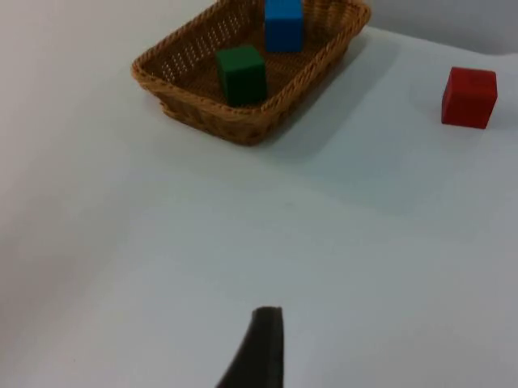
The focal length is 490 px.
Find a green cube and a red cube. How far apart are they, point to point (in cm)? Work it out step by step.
Green cube: pixel (241, 74), depth: about 57.8 cm
Red cube: pixel (469, 97), depth: about 55.5 cm
Difference in the image plane: about 25.6 cm
Depth difference = 57.8 - 55.5 = 2.3 cm
Distance = sqrt(difference in the image plane^2 + depth difference^2) = sqrt(25.6^2 + 2.3^2) = 25.7 cm
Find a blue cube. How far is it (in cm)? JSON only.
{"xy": [283, 23], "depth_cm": 65.1}
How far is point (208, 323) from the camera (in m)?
0.43
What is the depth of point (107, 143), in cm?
58.9
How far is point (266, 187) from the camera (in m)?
0.53
